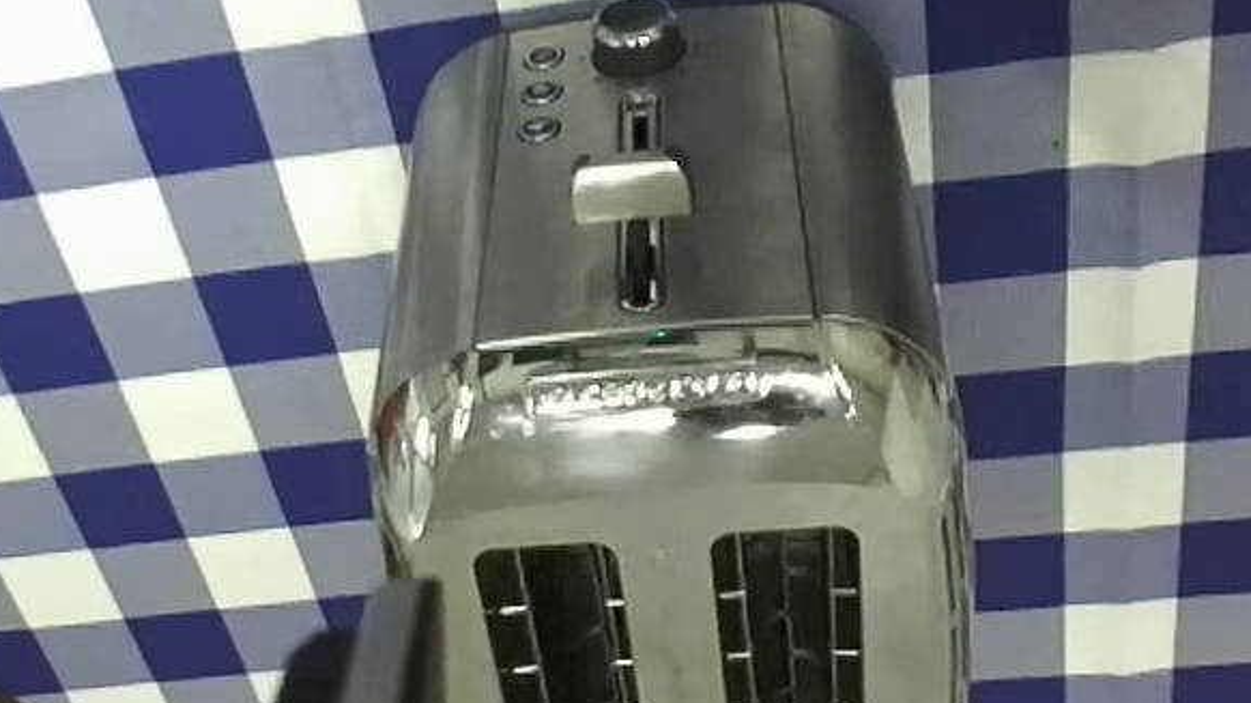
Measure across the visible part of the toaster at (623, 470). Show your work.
Physical size ≈ 14.2 cm
Endpoints: (374, 490), (961, 444)
Size in the image = √((961 − 374)² + (490 − 444)²) = 589 px
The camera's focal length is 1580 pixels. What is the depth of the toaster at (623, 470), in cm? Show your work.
Distance = focal length × physical size / size in the image = 1580 × 14.2 / 589 = 38.1 cm
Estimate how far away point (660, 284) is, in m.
0.374
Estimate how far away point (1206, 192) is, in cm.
51.2
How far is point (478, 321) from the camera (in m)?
0.383
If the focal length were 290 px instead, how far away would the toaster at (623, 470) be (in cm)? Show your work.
Distance = focal length × physical size / size in the image = 290 × 14.2 / 589 = 7.0 cm
